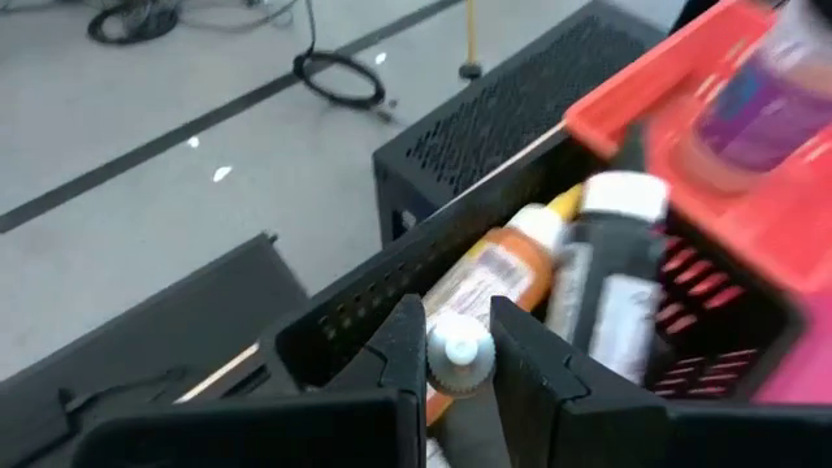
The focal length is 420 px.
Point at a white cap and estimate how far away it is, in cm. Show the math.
Pixel: (628, 194)
Opposite edges: (585, 188), (667, 201)
Apparent size = √((667 − 585)² + (201 − 188)²) = 83 px
Physical size ≈ 2.9 cm
Distance from the camera = focal length × physical size / apparent size = 420 × 2.9 / 83 = 14.7 cm
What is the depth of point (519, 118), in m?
0.615
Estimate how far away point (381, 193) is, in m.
0.644
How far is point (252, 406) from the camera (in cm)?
3.5
